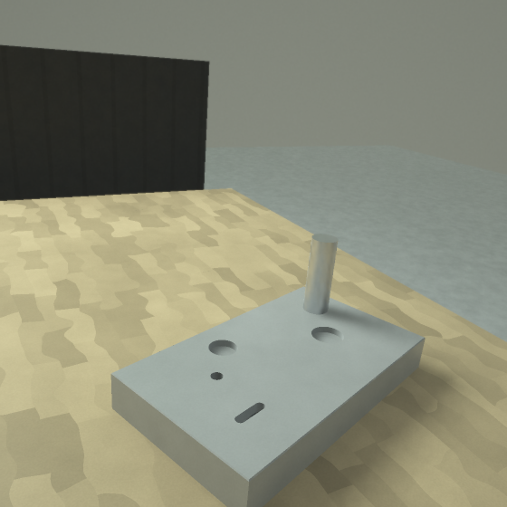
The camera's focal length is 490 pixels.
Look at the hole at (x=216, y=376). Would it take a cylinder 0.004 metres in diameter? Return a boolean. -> True
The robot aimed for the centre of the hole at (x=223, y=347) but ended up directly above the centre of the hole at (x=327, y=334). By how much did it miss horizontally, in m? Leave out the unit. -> 0.061
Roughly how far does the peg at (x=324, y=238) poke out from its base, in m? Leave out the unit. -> 0.047
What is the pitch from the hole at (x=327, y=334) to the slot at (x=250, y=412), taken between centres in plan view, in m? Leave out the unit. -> 0.082
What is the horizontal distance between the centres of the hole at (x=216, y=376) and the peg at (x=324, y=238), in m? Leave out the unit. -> 0.095
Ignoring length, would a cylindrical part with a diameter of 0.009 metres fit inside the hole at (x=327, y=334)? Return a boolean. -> True
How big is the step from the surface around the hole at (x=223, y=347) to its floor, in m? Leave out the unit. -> 0.004
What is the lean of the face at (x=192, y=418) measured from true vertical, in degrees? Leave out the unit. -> 90
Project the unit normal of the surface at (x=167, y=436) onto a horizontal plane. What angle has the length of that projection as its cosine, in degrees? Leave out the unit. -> 0
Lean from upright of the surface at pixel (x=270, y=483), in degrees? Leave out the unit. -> 0
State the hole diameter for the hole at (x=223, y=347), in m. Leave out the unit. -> 0.015
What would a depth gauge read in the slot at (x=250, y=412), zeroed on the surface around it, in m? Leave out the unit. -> 0.005
